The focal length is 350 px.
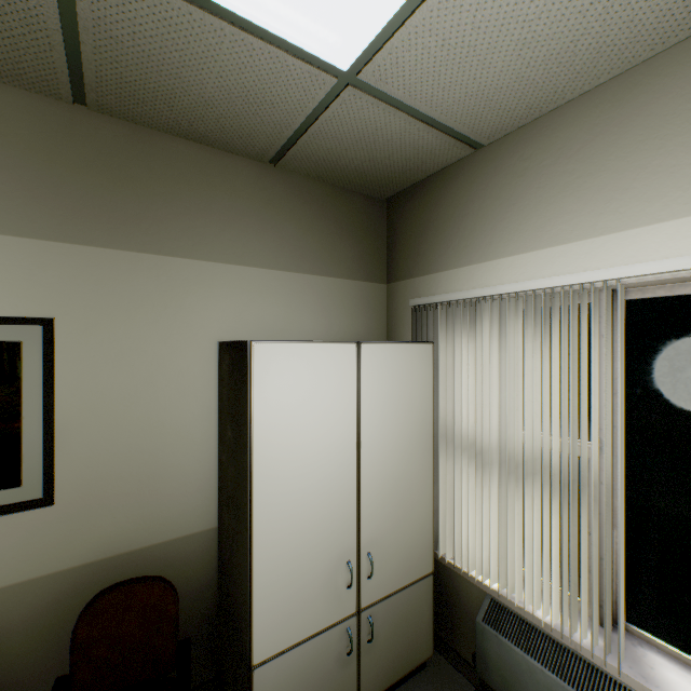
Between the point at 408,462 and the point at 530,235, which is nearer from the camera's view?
the point at 530,235

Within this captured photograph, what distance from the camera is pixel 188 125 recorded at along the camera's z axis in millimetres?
1872

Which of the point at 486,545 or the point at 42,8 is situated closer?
the point at 42,8

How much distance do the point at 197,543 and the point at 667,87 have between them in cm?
317

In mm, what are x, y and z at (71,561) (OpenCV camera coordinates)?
(-1355, 1071, 1710)

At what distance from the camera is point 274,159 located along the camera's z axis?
2.23m

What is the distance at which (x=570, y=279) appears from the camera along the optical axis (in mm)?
1595

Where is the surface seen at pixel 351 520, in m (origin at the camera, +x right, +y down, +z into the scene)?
(0.03, 0.95, 1.87)

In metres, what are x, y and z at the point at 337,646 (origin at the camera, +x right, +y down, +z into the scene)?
(-0.04, 1.58, 1.82)

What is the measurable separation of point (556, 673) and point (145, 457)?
2.32 metres

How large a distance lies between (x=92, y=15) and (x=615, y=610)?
336 centimetres

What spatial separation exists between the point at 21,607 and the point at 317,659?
1427mm

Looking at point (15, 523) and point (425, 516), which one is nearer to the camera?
point (15, 523)

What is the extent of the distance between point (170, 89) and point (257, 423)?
5.26 feet

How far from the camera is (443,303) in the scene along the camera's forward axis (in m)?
2.33

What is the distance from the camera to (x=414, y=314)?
2.45 metres

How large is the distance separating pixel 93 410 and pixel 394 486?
5.50ft

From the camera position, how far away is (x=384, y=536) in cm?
200

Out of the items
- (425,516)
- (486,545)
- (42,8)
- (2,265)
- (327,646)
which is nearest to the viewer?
(42,8)

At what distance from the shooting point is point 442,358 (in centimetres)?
225

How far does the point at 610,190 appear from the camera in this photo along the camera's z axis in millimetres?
1564

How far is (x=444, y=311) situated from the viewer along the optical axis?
227 centimetres

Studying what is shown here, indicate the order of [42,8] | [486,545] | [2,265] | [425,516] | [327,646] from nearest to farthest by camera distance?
1. [42,8]
2. [2,265]
3. [327,646]
4. [486,545]
5. [425,516]
